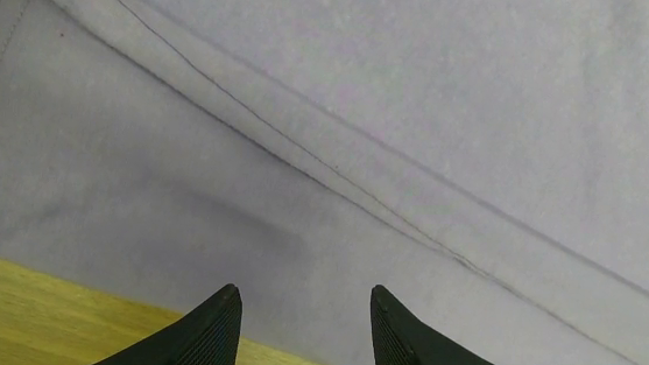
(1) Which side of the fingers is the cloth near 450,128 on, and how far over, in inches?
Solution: right by 2.4
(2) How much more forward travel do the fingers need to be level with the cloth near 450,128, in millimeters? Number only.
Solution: 76
